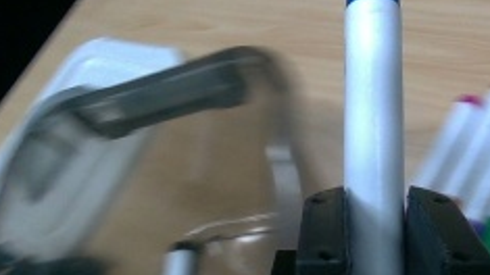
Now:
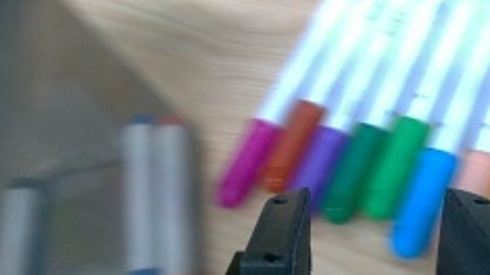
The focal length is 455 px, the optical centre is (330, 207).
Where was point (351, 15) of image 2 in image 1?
[478, 124]
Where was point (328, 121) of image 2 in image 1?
[463, 213]
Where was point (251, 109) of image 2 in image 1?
hidden
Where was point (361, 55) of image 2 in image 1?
[489, 158]
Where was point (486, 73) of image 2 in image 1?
out of view
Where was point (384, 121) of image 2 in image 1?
out of view
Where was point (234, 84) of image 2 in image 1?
hidden
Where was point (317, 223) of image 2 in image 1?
out of view
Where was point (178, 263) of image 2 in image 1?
out of view
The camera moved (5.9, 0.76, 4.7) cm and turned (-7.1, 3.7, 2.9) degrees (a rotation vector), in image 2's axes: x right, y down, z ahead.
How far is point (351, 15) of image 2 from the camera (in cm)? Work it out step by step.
In image 1: (478, 124)
Lens distortion: small
Corrected for the turn = (478, 124) rotated by (7.1, -3.7, -2.9) degrees = (444, 59)
Shift in x = 444 - 351 = 93 px
Pixels from centre = 444 - 330 = 114 px
Depth = (focal length * move right - pixels from centre * move ahead) / shift = (455 * 5.9 - 114 * 4.7) / 93 = (2684.5 - 535.8) / 93 = 2148.7 / 93 = 23.1 cm
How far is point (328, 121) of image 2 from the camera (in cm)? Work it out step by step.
In image 1: (463, 213)
Lens distortion: small
Corrected for the turn = (463, 213) rotated by (7.1, -3.7, -2.9) degrees = (431, 151)
Shift in x = 431 - 328 = 103 px
Pixels from centre = 431 - 330 = 101 px
Depth = (focal length * move right - pixels from centre * move ahead) / shift = (455 * 5.9 - 101 * 4.7) / 103 = (2684.5 - 474.7) / 103 = 2209.8 / 103 = 21.5 cm
